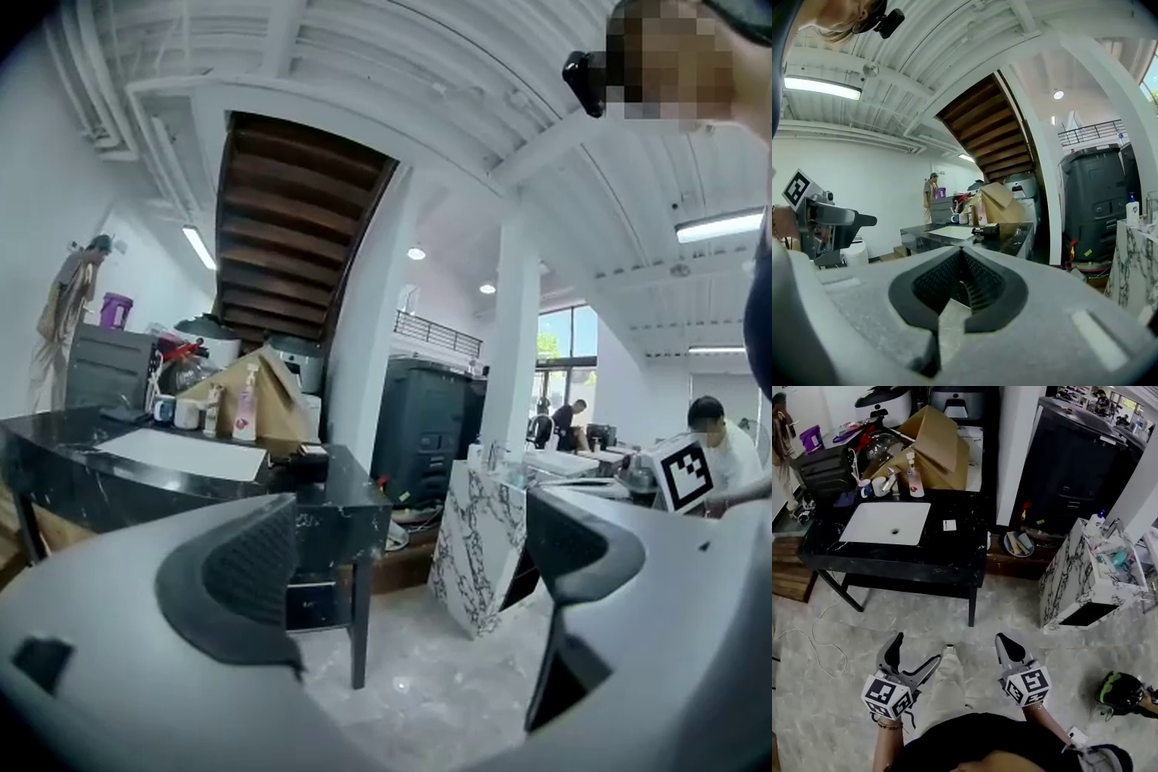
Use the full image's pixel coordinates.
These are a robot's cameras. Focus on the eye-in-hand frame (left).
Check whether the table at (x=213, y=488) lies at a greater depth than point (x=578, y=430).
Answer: no
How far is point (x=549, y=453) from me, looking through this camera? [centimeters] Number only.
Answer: 153.9
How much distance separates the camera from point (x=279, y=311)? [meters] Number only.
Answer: 2.372
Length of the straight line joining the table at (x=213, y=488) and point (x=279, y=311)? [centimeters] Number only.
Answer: 240.2
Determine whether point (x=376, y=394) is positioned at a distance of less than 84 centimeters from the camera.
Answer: no
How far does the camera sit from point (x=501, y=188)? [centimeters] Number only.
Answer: 121.3
